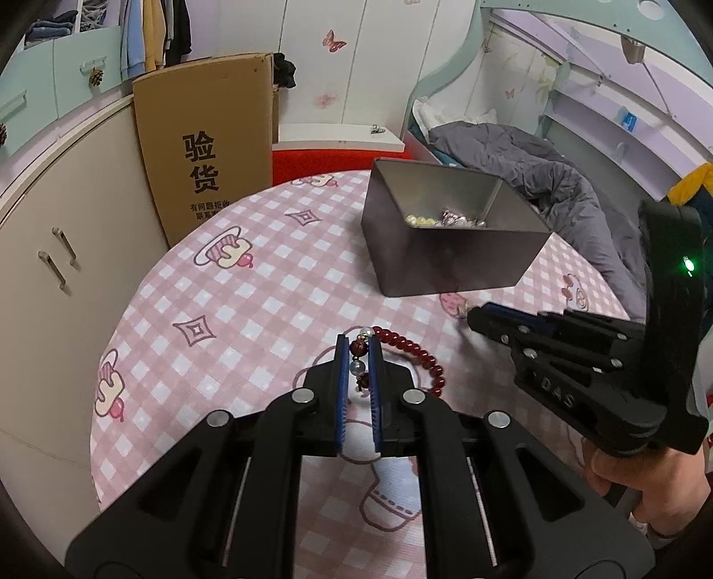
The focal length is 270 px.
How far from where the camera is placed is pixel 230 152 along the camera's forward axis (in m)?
0.738

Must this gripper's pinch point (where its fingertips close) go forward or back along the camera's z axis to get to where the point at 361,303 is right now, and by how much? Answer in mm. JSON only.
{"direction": "forward", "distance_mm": 67}

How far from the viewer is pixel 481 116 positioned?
57.64 inches

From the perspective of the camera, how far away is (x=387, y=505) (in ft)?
0.352

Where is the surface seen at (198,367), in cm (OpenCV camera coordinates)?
(-10.0, 5.8, 14.3)

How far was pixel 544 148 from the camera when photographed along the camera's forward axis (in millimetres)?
1209

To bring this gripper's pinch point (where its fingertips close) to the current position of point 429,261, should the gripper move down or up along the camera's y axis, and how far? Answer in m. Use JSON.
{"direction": "up", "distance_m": 0.044}

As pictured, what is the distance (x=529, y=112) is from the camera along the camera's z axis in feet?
4.849

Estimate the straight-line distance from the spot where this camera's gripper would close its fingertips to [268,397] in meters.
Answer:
0.064

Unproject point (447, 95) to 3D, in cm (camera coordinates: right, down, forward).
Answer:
(53.5, -109.0, 134.7)

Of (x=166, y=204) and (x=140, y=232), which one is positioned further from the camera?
(x=166, y=204)

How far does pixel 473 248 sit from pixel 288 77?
4.113ft

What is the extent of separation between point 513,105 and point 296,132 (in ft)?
4.893

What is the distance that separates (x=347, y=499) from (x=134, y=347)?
0.166 meters

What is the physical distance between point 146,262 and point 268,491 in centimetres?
101.7

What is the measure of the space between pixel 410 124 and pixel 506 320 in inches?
61.39

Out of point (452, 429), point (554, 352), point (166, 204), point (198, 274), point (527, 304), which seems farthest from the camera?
point (166, 204)

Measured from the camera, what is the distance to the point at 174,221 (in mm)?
843

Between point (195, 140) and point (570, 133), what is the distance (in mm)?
2238

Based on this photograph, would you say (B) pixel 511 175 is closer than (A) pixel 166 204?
No

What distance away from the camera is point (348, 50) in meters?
1.078

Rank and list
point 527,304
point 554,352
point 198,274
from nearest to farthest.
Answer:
point 554,352 < point 198,274 < point 527,304

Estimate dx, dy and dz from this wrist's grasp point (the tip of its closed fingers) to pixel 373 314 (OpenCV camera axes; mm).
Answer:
(11, -7, 63)

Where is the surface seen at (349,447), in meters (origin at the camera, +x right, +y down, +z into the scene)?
(-0.005, 0.094, 0.129)

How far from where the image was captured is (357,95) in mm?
1294

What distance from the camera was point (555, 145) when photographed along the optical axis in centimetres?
154.7

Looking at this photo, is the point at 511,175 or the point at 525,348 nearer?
the point at 525,348
